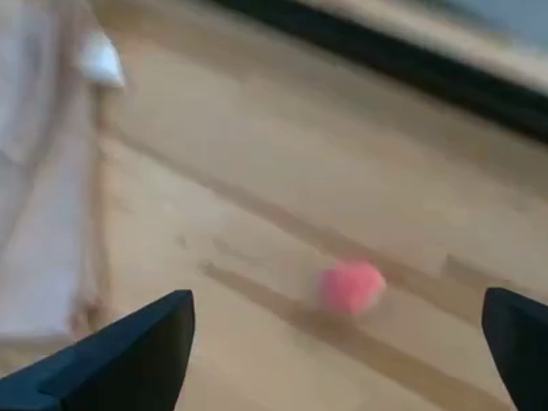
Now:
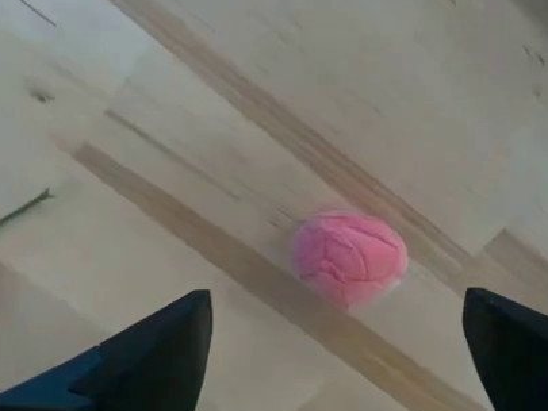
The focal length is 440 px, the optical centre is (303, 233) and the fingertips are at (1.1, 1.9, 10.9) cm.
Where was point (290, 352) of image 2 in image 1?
[337, 370]
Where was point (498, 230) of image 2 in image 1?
[444, 256]
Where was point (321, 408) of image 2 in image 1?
out of view
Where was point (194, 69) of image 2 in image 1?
[254, 214]
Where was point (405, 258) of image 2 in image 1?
[385, 284]
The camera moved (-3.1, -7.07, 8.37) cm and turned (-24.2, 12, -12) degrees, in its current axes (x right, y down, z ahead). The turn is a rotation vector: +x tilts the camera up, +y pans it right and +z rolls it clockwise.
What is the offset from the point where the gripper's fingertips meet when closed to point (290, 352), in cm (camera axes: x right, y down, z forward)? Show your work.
Match in image 1: (337, 370)
Lens distortion: small
Without the rotation = (337, 370) rotated by (24.2, -12, 12) degrees = (235, 175)
Disparity in y = 175 - 352 = -177 px
Pixels from centre = 175 - 233 = -58 px
Depth = (focal length · move down - pixels from centre · move ahead) / disparity = (440 · (-7.07) - (-58) · 8.37) / (-177) = (-3110.8 - (-485.46)) / (-177) = -2625.34 / (-177) = 14.8 cm
Right of the camera = (x - centre x) · depth / focal length = (290 - 303) · 14.8 / 440 = -0.4 cm
Down from the camera = (y - centre y) · depth / focal length = (352 - 233) · 14.8 / 440 = 4.0 cm
Offset = (right, down, depth) - fingertips = (-0.4, 4.0, 14.8) - (1.1, 1.9, 10.9) = (-1.5, 2.1, 3.9) cm
Between the fingers? no
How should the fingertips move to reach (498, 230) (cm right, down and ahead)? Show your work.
Match in image 1: (444, 256)
Lens distortion: small
Without the rotation = (444, 256) rotated by (24.2, -12, 12) degrees = (364, 87)
Disparity in y = 87 - 230 = -143 px
Pixels from centre = 87 - 233 = -146 px
Depth = (focal length · move down - pixels from centre · move ahead) / disparity = (440 · (-7.07) - (-146) · 8.37) / (-143) = (-3110.8 - (-1222.02)) / (-143) = -1888.78 / (-143) = 13.2 cm
Right of the camera = (x - centre x) · depth / focal length = (498 - 303) · 13.2 / 440 = 5.8 cm
Down from the camera = (y - centre y) · depth / focal length = (230 - 233) · 13.2 / 440 = -0.1 cm
Offset = (right, down, depth) - fingertips = (5.8, -0.1, 13.2) - (1.1, 1.9, 10.9) = (4.7, -2.0, 2.3) cm
Between the fingers? no
